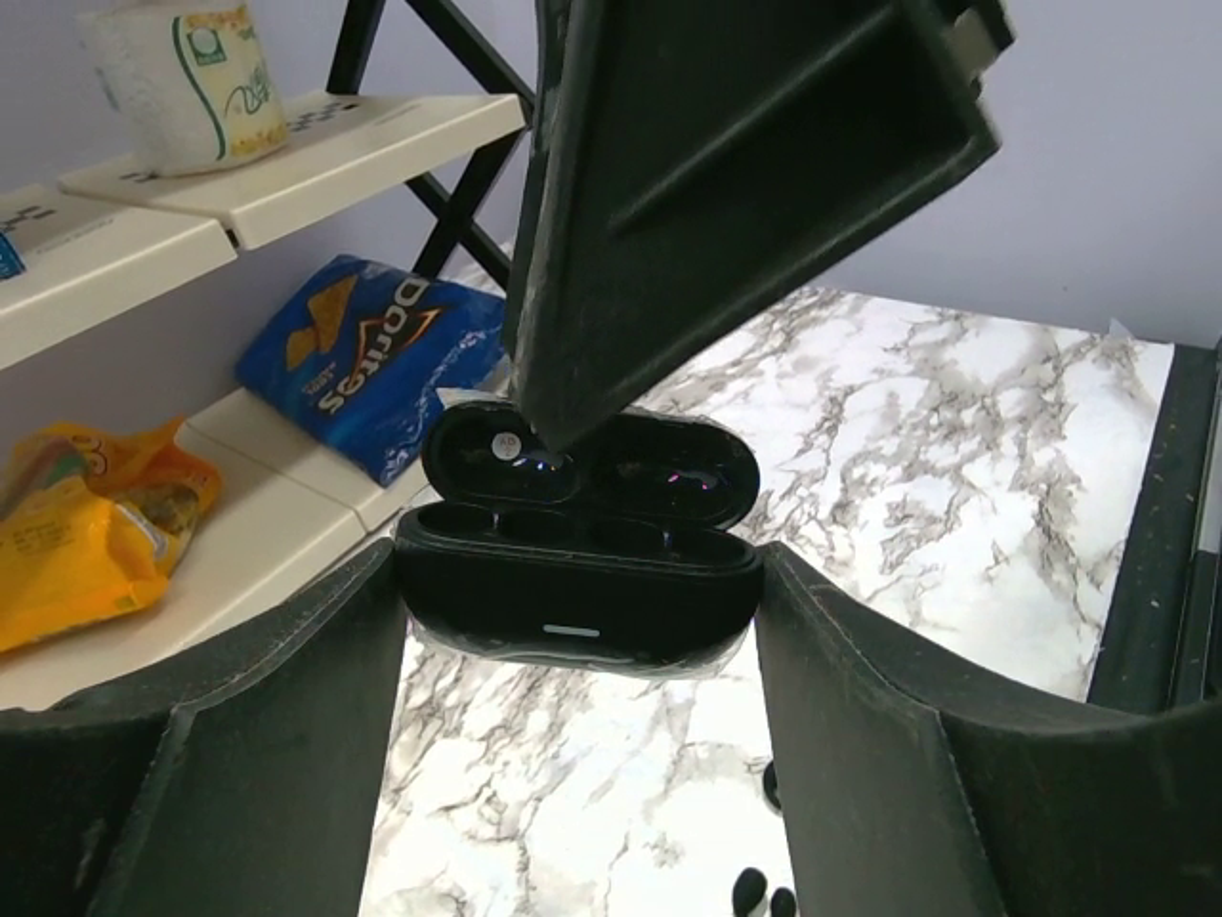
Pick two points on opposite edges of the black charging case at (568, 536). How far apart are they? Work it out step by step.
Physical span ≈ 6.4 cm
Edges: (401, 520), (756, 555)
Apparent span = √((756 - 401)² + (555 - 520)²) = 357 px
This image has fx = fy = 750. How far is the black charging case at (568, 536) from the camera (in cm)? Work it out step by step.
Depth = focal length · physical span / apparent span = 750 · 6.4 / 357 = 13.4 cm
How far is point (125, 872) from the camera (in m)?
0.064
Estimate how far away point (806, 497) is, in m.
0.507
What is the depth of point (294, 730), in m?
0.094
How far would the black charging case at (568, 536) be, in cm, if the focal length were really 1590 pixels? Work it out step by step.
Depth = focal length · physical span / apparent span = 1590 · 6.4 / 357 = 28.5 cm
